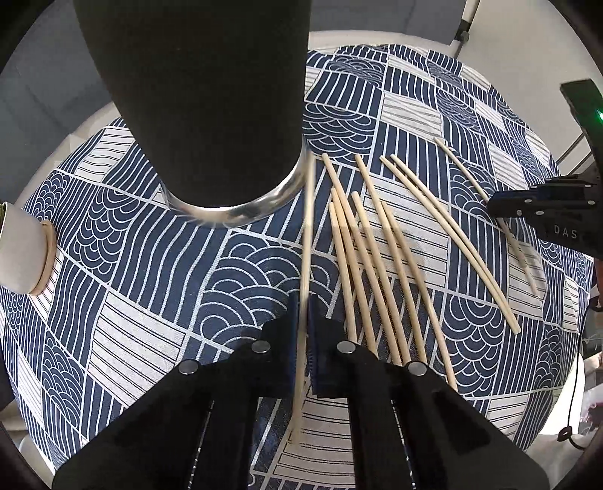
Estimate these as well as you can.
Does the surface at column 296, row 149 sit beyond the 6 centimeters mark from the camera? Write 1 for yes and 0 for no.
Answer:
1
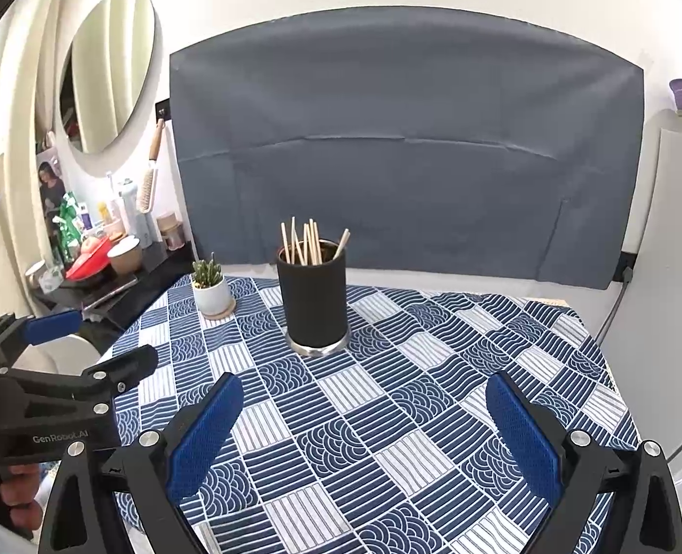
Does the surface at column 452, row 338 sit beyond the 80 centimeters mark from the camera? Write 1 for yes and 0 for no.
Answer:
0
